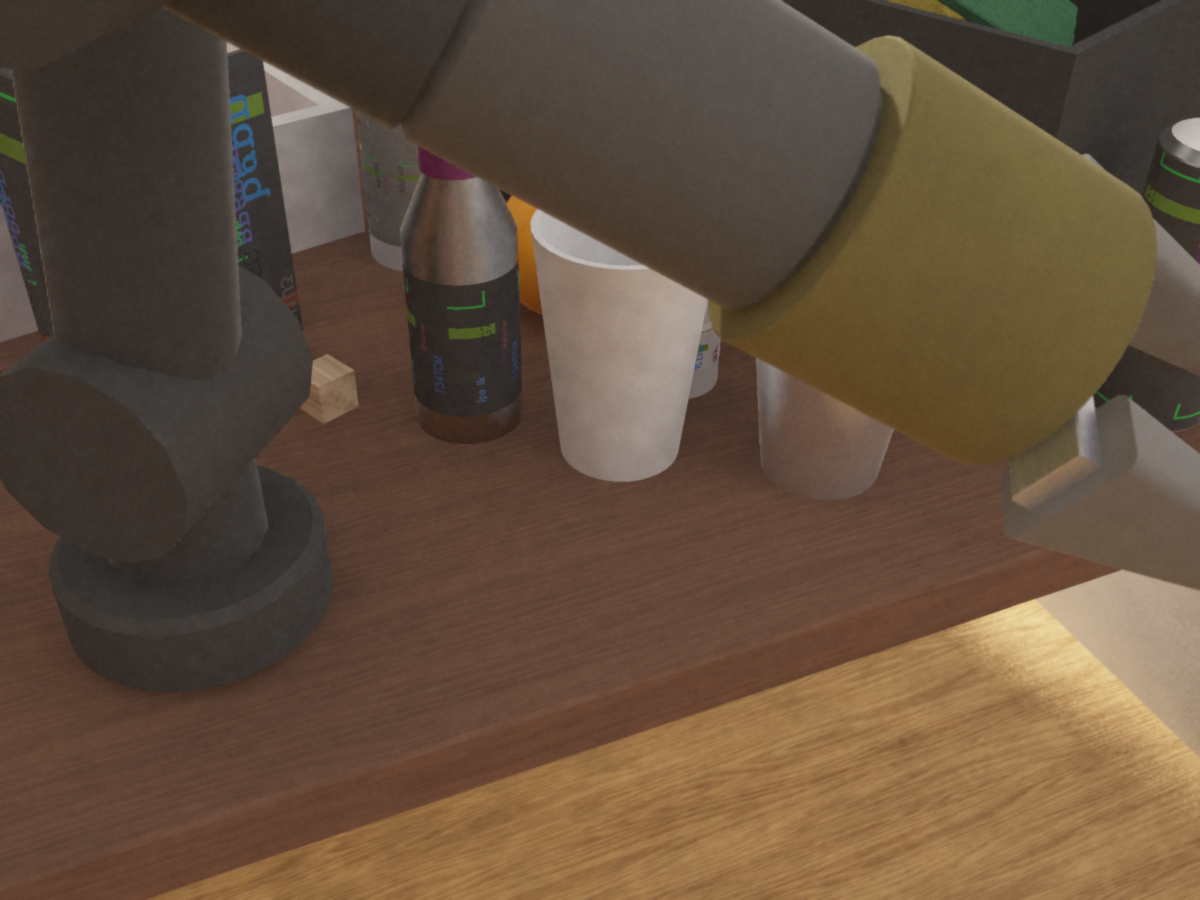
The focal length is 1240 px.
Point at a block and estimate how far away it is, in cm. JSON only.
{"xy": [331, 389], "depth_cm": 56.6}
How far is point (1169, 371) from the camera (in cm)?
54.9
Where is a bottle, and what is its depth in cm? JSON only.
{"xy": [462, 305], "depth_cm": 51.8}
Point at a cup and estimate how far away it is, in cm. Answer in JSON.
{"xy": [614, 353], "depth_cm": 49.3}
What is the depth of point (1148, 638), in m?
1.277
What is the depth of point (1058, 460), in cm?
24.9
